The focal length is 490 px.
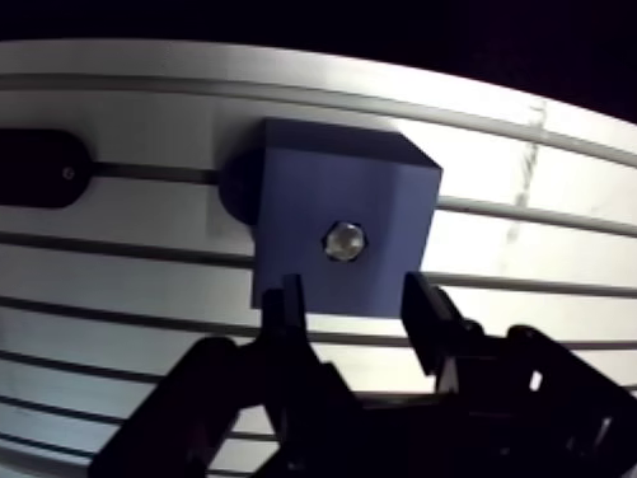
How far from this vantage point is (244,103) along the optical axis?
247 millimetres

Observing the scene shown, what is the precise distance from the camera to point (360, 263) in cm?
21.2

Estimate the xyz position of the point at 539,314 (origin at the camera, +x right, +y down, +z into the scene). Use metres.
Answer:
(0.161, 0.054, 0.325)

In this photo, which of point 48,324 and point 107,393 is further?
point 107,393

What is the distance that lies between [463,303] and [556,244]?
0.248 ft

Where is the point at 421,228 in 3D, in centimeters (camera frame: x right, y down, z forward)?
(4.4, -0.5, 20.7)

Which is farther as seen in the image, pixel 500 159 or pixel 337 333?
pixel 337 333

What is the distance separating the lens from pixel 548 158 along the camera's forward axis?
10.82 inches

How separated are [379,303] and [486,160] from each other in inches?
4.50

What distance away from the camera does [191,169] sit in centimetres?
26.5

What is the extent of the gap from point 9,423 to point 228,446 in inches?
7.52

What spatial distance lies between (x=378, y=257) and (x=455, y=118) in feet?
0.349

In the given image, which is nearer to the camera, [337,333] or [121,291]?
[121,291]

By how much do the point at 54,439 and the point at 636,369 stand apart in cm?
51.5

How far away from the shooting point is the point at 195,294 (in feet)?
0.958

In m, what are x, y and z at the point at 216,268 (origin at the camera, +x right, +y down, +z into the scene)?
(-0.060, 0.018, 0.286)

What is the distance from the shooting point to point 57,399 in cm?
32.1

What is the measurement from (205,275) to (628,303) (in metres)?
0.322

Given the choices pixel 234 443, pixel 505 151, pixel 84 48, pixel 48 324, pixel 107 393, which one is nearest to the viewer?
pixel 84 48

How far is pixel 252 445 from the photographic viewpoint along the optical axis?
0.353 m

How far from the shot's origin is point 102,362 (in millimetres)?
308

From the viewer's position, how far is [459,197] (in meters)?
0.284

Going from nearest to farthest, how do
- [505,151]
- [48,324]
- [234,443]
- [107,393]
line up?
1. [505,151]
2. [48,324]
3. [107,393]
4. [234,443]
